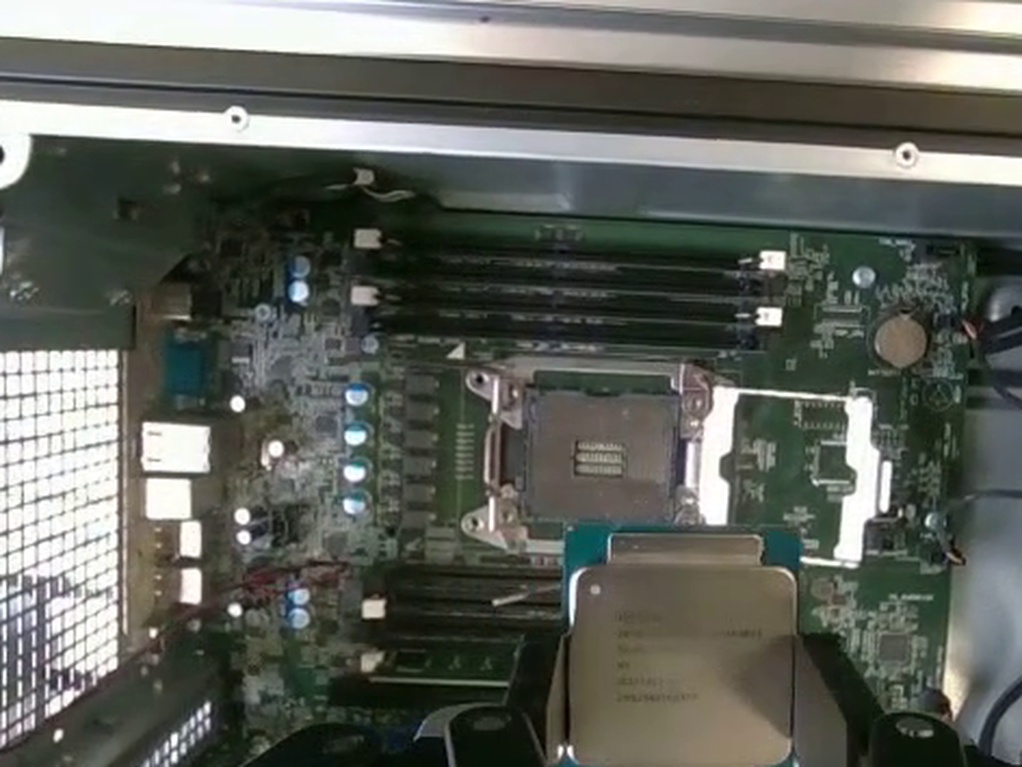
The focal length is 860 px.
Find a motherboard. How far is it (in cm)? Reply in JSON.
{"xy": [455, 386], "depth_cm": 32.7}
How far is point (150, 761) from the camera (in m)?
0.277
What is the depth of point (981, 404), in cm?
35.4
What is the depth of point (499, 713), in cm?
11.6
